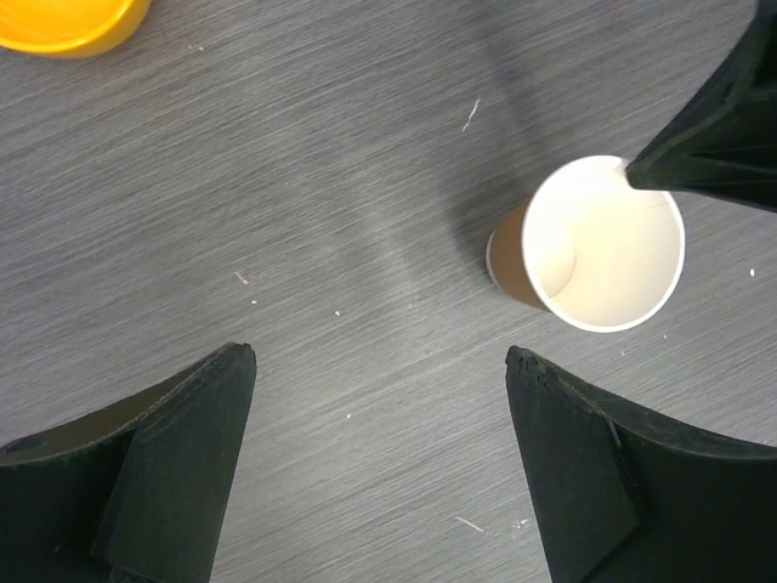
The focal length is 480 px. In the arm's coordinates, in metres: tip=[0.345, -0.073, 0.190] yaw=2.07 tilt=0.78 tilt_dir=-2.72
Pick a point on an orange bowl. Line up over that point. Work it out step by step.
Orange bowl: at (33, 30)
Spot straight below the gripper: (361, 296)
Error right in the image ≈ -0.185 m
Error up in the image ≈ 0.154 m
Image right, in the arm's axes = (cos(yaw), sin(yaw)) = (cos(2.07), sin(2.07)) = (-0.479, 0.878)
Image up, in the arm's axes = (-sin(yaw), cos(yaw)) = (-0.878, -0.479)
Move = error right × image right + error up × image up = -0.185 × (-0.479, 0.878) + 0.154 × (-0.878, -0.479) = (-0.047, -0.236) m
New position = tip + move = (0.345, -0.073) + (-0.047, -0.236) = (0.298, -0.309) m
Length of the move = √((-0.047)² + (-0.236)²) = 0.241 m
Lined up to begin with (within 0.02 m)? 0.241 ≥ 0.02, so no
